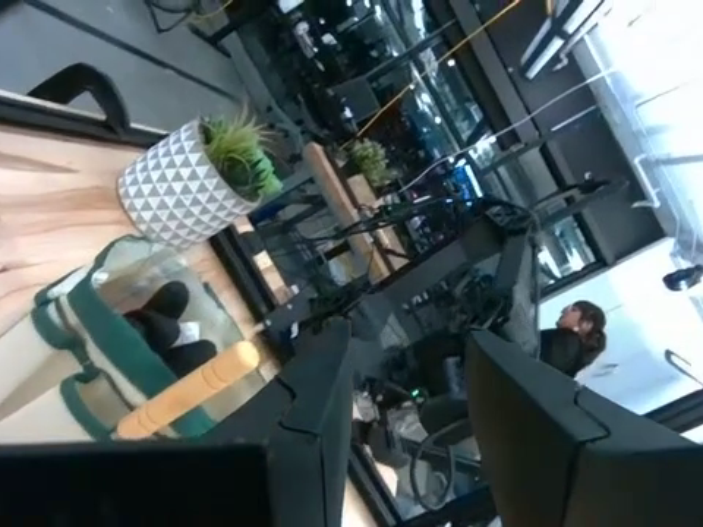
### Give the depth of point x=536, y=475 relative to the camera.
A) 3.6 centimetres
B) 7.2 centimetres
B)

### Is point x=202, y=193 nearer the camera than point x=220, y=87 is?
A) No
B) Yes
B)

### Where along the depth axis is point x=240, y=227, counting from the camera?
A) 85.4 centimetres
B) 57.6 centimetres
A)

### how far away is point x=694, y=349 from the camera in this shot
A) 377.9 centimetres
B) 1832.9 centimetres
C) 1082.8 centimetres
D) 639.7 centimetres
A)

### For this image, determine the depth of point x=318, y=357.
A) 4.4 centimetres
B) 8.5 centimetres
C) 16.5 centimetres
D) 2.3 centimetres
B)

